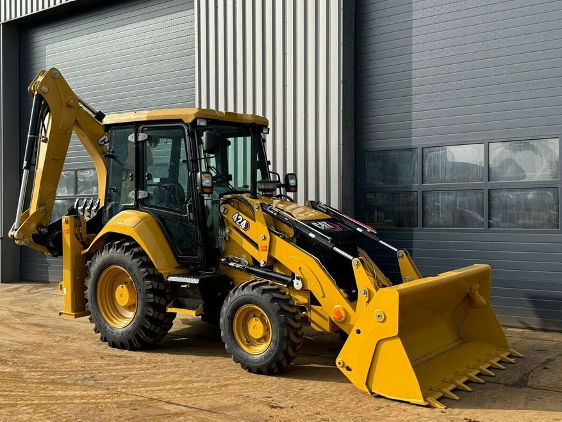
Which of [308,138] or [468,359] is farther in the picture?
[308,138]

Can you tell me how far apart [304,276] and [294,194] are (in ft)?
12.7

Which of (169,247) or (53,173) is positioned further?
(53,173)

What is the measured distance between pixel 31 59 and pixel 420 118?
32.8ft

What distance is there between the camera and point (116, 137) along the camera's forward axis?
797cm

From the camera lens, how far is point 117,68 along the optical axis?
13.5 meters

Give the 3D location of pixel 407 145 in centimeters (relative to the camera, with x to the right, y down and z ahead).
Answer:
(198, -103, 984)

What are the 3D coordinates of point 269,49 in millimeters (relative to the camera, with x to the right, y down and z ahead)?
(-198, -2773, 10812)

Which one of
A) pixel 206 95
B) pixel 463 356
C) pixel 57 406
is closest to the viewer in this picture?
pixel 57 406

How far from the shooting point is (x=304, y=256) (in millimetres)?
6504

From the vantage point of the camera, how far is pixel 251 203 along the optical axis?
7.01 metres

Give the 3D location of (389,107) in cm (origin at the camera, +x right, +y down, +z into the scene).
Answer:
(174, -165, 1005)

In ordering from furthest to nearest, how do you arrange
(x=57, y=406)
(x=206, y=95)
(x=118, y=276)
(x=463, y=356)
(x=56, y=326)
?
1. (x=206, y=95)
2. (x=56, y=326)
3. (x=118, y=276)
4. (x=463, y=356)
5. (x=57, y=406)

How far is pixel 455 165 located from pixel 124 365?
555 centimetres

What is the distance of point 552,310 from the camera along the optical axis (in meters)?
8.61

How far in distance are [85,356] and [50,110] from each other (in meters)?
3.52

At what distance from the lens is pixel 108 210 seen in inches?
318

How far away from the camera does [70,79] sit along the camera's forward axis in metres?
14.5

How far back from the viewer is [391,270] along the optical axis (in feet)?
32.8

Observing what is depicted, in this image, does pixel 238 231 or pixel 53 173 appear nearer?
pixel 238 231

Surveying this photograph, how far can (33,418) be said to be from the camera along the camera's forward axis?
17.1 ft

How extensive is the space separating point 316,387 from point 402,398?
3.05 ft

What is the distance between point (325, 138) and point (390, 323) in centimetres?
511
